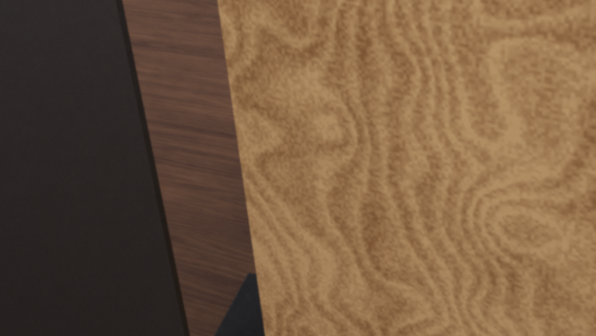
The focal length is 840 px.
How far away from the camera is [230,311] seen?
2.382 feet

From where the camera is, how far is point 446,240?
0.31 metres

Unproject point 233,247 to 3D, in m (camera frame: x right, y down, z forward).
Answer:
(-0.063, 0.078, 0.830)

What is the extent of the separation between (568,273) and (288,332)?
0.494ft

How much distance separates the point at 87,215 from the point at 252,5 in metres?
0.14

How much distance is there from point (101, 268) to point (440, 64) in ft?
0.69

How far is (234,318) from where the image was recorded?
718 mm

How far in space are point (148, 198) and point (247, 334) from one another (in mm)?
342

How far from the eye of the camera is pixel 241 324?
0.71m

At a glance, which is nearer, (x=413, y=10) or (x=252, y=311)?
(x=413, y=10)

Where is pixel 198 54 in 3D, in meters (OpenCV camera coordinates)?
(-0.148, -0.169, 1.254)

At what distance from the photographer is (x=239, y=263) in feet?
2.65

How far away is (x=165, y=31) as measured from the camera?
1.34 metres

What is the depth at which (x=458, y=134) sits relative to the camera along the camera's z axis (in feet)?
0.93

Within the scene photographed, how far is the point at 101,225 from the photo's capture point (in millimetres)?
392

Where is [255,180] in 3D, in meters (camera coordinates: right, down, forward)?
(-0.018, 0.005, 0.355)

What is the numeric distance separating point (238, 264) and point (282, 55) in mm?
515

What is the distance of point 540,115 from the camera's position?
0.26 m

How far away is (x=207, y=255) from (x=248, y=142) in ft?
1.61
